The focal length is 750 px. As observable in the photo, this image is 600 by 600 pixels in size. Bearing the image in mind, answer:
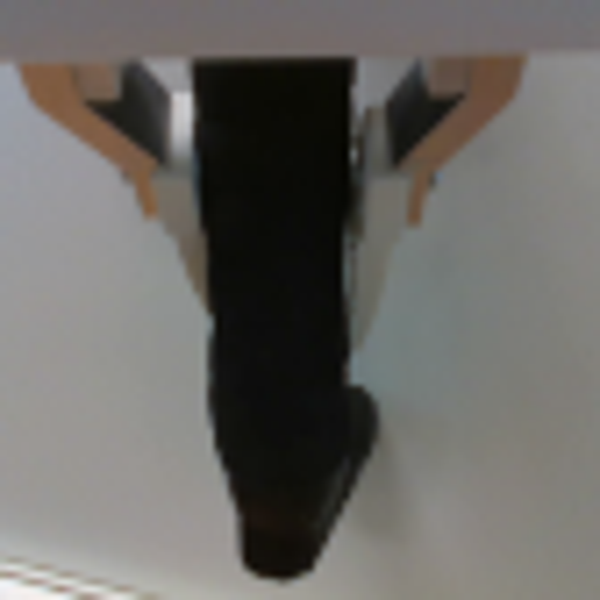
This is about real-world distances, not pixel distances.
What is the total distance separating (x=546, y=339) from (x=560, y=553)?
0.268 ft

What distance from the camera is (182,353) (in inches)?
9.72

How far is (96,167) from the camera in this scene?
235 mm

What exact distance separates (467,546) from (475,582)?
0.016m

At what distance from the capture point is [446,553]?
0.271 m

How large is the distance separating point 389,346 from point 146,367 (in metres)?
0.081

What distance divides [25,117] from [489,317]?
0.160m

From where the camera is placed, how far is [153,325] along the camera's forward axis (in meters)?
0.245

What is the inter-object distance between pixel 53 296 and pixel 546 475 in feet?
0.575

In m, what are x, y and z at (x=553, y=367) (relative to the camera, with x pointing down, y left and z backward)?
(0.021, -0.079, -0.242)

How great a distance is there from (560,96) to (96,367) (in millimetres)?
169

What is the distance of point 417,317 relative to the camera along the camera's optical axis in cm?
24.3

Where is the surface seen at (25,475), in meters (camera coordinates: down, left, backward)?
(0.065, 0.105, -0.281)

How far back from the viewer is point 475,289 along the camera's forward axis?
238 mm

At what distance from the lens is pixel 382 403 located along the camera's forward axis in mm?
254

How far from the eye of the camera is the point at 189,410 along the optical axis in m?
0.255

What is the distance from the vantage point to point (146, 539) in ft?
0.901

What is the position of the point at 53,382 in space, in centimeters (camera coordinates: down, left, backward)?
(2.8, 8.7, -26.0)
